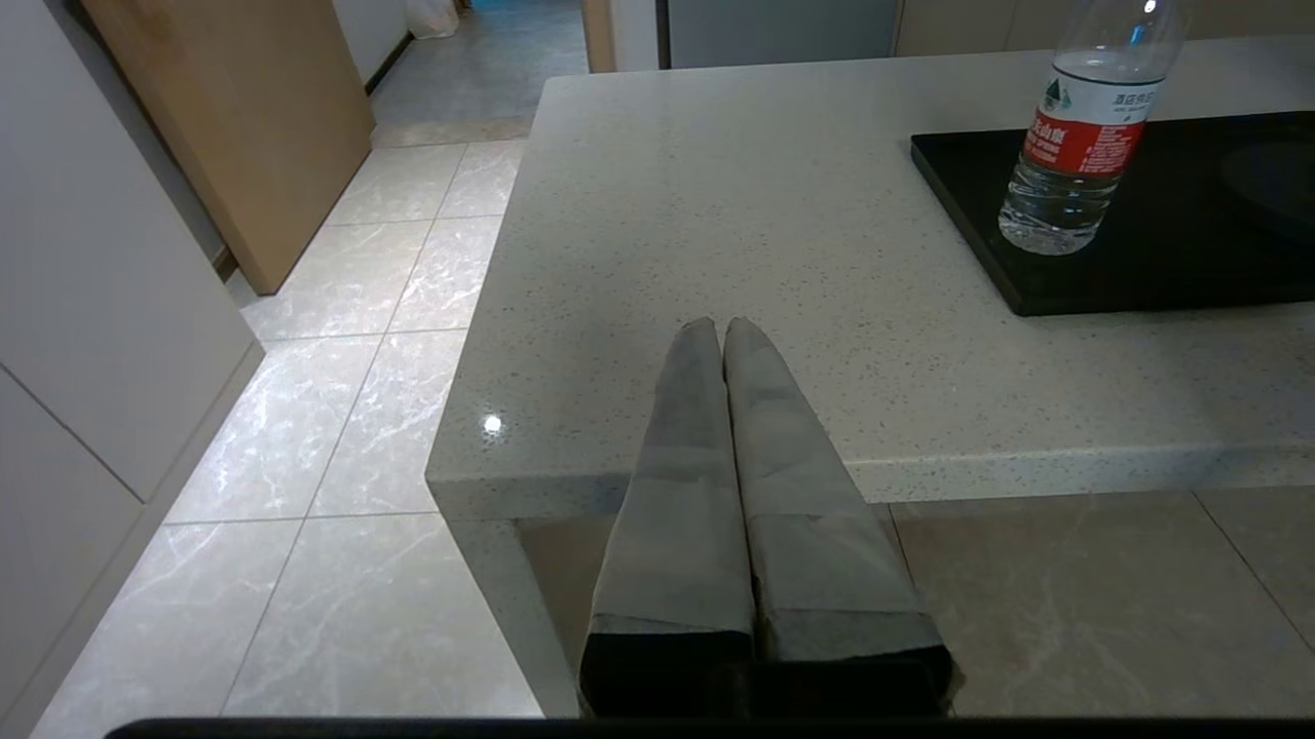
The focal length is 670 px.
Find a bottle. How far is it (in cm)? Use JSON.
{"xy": [1121, 44], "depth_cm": 39.2}
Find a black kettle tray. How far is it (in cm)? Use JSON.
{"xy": [1179, 255], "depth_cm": 47.5}
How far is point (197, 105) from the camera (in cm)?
173.1
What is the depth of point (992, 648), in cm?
112.2
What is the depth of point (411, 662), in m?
1.168
